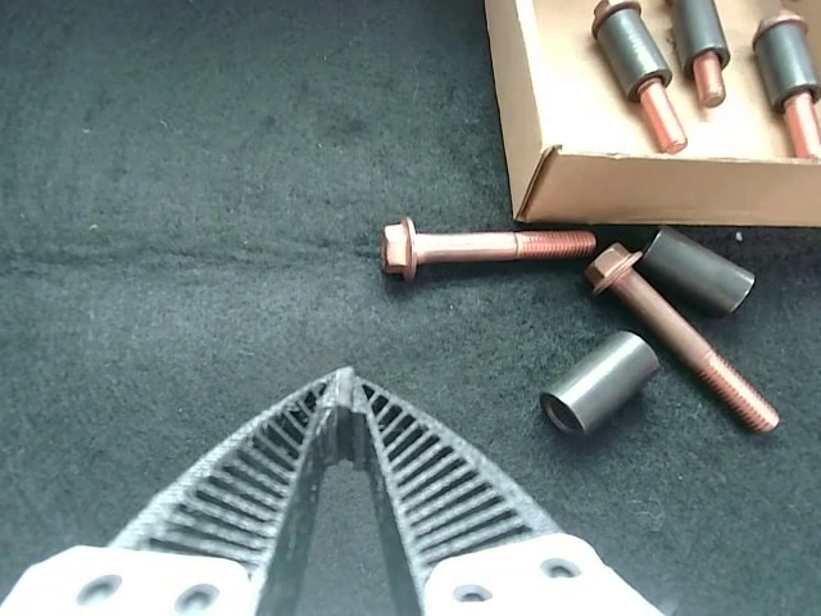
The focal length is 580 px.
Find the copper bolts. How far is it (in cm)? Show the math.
Location: (489, 245)
Edge pixels: (381, 248), (594, 248)
Size in pixels = 594 − 381 = 213 px
True size ≈ 7.2 cm
Depth = focal length × true size ÷ size in pixels = 580 × 7.2 ÷ 213 = 19.6 cm
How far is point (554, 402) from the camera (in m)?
0.167
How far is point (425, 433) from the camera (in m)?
0.105
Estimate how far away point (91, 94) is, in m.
0.210
